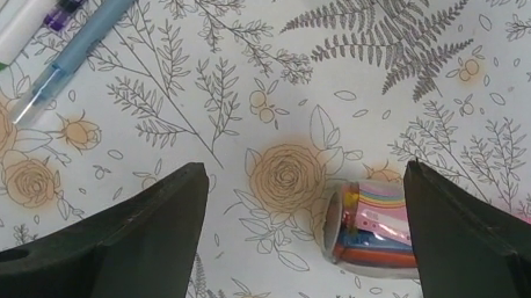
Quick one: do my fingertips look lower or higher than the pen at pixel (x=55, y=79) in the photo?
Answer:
lower
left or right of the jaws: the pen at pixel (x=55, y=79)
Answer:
left
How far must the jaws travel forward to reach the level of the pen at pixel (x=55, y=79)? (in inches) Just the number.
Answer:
3.4
